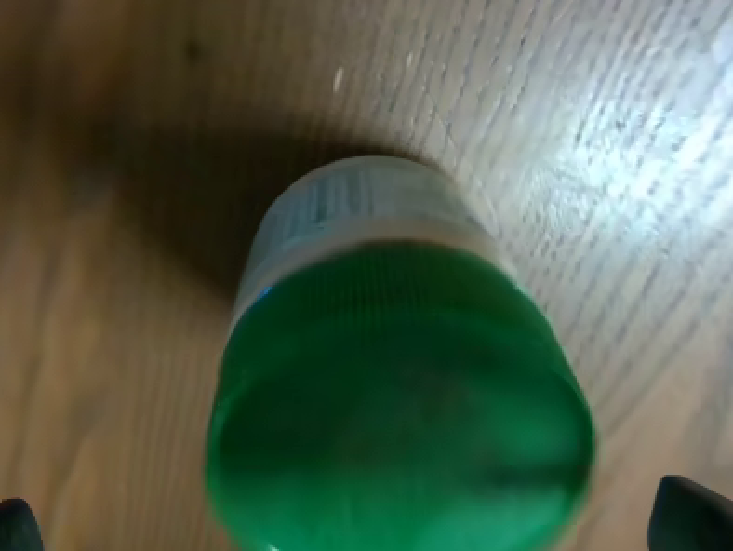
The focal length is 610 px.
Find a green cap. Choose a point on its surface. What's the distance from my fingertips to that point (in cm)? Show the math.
Where the fingertips would meet: pixel (331, 543), depth: about 9.5 cm
Green cap: pixel (402, 443), depth: about 9.0 cm
Ahead = object depth - fingertip depth = 9.0 - 9.5 = -0.5 cm
Right of the fingertips: about 1.1 cm
Down from the fingertips: about -1.7 cm
Total distance = sqrt(ahead^2 + right^2 + down^2) = sqrt((-0.5)^2 + 1.1^2 + (-1.7)^2) = 2.1 cm
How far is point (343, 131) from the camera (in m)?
0.155
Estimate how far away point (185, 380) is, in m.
0.195
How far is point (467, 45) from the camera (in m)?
0.145
